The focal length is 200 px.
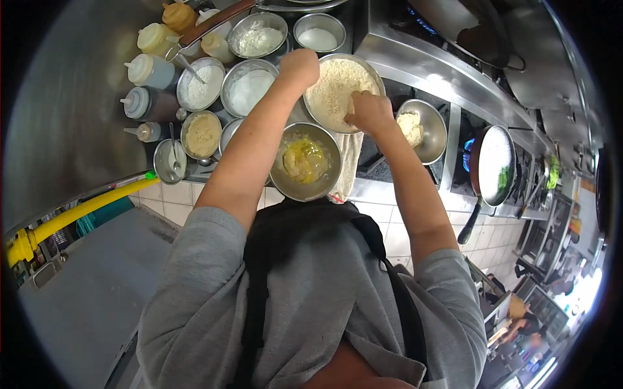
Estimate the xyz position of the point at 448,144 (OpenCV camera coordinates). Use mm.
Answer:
(460, -160, 517)

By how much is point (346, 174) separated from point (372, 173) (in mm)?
75

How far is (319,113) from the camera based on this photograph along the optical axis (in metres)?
0.449

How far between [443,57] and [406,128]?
0.765 ft

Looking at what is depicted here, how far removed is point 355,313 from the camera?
179 millimetres

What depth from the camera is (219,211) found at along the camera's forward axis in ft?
0.712

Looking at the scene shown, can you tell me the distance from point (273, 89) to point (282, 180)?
221mm

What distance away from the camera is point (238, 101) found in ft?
1.387

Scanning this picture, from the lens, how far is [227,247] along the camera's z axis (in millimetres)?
198

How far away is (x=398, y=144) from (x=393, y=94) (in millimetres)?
253

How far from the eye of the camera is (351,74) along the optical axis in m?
0.433

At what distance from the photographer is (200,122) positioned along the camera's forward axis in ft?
1.423

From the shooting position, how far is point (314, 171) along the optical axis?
0.496 meters

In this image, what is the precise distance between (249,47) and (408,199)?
0.496 metres

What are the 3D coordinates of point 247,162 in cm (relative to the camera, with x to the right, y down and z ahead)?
(-8.0, -4.1, 25.4)

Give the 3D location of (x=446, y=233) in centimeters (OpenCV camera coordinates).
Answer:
(23.7, 6.8, 27.7)

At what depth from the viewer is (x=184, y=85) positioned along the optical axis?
380mm

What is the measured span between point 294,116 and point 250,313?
1.413ft
